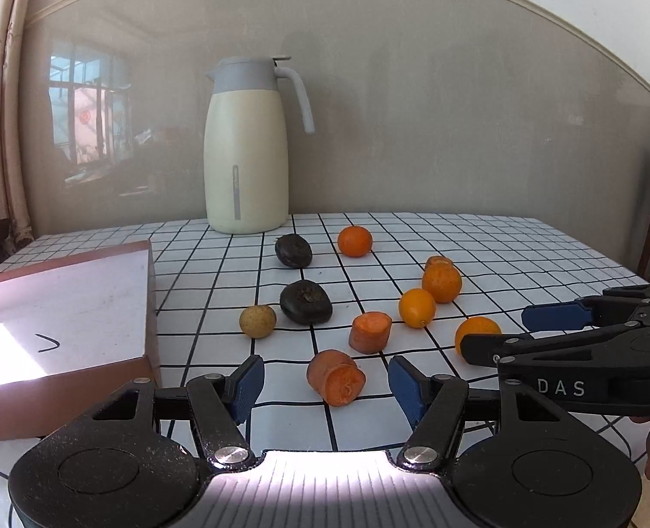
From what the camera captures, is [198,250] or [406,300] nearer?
[406,300]

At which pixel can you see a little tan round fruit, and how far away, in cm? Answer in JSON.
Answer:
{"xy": [258, 321], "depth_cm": 23.1}

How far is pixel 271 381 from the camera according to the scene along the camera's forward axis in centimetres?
19.7

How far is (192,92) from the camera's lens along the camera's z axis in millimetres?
494

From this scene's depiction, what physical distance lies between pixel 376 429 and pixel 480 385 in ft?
0.271

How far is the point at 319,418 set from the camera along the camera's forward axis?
0.170 m

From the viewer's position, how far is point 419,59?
517 mm

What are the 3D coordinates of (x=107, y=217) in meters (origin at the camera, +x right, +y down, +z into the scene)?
(-0.446, -0.102, 0.550)

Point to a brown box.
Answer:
(148, 288)

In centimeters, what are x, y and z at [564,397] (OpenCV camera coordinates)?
(9.3, 5.0, 9.2)

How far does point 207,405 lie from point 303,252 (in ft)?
0.931

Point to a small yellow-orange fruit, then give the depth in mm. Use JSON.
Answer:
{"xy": [417, 307], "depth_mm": 249}

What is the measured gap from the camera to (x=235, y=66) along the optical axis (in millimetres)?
382

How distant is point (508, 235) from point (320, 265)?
36.8 cm

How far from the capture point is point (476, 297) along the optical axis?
30.8 cm

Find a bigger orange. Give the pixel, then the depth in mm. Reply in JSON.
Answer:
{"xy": [442, 282], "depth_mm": 282}

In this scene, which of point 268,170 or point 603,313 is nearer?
point 603,313

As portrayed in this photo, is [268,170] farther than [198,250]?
Yes

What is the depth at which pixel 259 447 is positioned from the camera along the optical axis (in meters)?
0.148

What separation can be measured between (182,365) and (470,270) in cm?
33.1

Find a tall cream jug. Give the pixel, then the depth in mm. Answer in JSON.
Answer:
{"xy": [246, 159], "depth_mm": 425}

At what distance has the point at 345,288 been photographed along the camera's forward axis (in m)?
0.321
